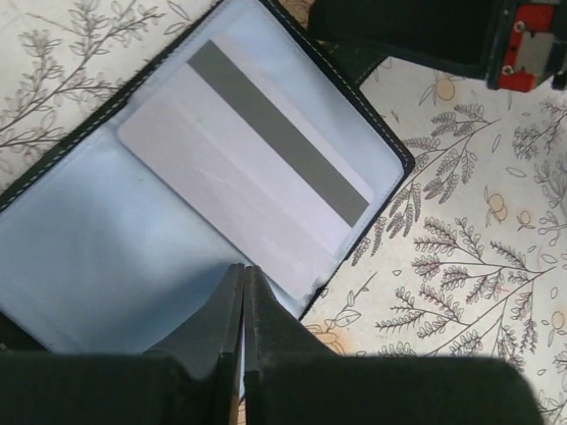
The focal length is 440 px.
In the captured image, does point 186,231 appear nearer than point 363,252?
Yes

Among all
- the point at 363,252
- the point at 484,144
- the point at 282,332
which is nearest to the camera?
the point at 282,332

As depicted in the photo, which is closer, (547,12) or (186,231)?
(547,12)

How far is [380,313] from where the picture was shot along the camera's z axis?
0.604 ft

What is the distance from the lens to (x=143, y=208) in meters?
0.14

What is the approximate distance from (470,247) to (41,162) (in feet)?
0.60

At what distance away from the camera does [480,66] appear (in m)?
0.12

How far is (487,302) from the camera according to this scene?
8.26 inches

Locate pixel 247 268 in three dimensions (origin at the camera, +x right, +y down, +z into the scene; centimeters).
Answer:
(-1.2, 1.8, 13.8)

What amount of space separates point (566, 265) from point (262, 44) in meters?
0.19

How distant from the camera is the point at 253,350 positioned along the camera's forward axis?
7.9 cm

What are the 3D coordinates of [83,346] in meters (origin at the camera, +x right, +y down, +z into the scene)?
(-0.060, 0.040, 0.127)

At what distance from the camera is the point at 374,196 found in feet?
0.58

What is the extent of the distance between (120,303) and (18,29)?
9.5 centimetres

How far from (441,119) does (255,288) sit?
13.8 centimetres

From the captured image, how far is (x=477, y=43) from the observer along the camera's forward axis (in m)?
0.13

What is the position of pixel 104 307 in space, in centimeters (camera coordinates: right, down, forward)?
(-5.5, 2.9, 13.1)

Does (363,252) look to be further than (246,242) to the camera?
Yes

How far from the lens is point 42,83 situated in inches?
5.42

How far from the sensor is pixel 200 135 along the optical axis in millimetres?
148

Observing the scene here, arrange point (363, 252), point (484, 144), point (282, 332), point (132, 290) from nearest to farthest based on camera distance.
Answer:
point (282, 332), point (132, 290), point (363, 252), point (484, 144)

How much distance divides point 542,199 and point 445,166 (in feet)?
0.21

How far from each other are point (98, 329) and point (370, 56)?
148mm
